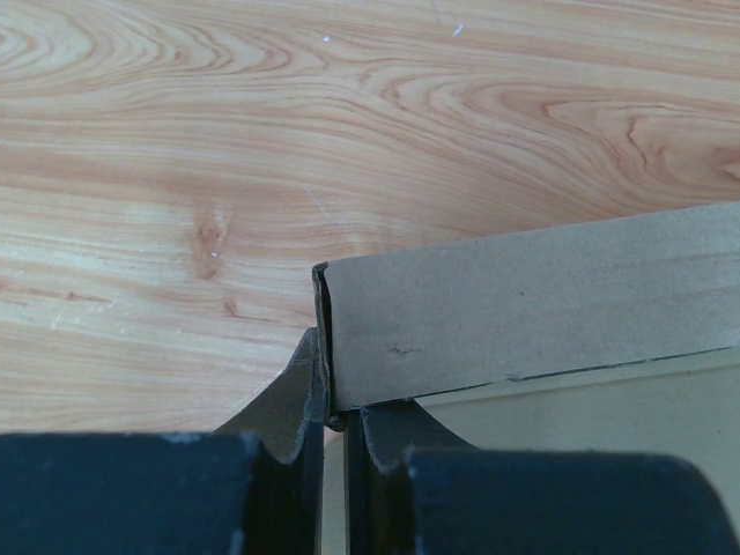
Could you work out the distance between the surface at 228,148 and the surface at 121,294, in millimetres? 85 millimeters
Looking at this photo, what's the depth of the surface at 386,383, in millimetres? 96 millimeters
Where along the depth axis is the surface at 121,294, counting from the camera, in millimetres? 226 millimeters
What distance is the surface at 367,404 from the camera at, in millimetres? 92 millimeters
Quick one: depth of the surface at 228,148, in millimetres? 237 millimeters
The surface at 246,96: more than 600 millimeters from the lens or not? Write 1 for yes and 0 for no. 0
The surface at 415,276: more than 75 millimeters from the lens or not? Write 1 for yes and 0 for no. 1
